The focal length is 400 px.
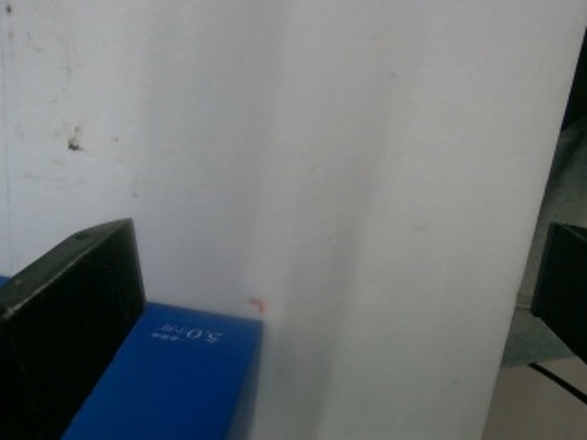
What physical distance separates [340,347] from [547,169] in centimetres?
14.9

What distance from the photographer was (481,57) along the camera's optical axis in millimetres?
196

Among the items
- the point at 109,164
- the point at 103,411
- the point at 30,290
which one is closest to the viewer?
the point at 30,290

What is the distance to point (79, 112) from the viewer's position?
0.218 metres

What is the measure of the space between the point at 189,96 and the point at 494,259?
18.7 centimetres

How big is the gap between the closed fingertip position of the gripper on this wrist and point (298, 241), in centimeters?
11.0

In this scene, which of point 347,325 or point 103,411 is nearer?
point 103,411

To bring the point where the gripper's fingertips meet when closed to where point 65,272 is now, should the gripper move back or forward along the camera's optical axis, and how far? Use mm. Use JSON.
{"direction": "back", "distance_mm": 45}

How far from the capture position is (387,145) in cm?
20.8

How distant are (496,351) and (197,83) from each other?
0.224 meters

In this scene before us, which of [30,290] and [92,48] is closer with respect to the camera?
[30,290]

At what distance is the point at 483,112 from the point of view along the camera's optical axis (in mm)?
201

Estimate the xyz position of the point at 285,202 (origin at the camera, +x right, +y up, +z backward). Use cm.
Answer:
(-0.4, 1.0, -21.9)

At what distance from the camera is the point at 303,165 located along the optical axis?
21.4 cm

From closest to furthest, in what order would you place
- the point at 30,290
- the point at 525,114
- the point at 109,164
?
the point at 30,290 < the point at 525,114 < the point at 109,164

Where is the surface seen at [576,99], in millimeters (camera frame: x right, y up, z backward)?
(286, 121, -395)

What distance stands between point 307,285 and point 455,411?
119 mm

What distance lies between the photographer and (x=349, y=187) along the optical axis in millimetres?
214

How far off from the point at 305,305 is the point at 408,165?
97 mm

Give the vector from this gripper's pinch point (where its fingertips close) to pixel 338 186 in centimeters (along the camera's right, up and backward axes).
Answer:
(1.3, 2.6, -10.1)

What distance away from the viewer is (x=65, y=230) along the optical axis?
23.3 cm

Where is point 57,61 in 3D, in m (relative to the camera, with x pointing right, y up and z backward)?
(-0.126, 0.085, -0.213)

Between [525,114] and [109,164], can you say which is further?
[109,164]

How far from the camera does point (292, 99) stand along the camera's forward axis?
20.7 centimetres

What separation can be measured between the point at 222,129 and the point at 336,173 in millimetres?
65

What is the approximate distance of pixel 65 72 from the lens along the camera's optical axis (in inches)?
8.43

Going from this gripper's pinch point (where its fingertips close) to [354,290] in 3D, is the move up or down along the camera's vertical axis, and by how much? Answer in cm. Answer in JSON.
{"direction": "down", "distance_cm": 3.3}
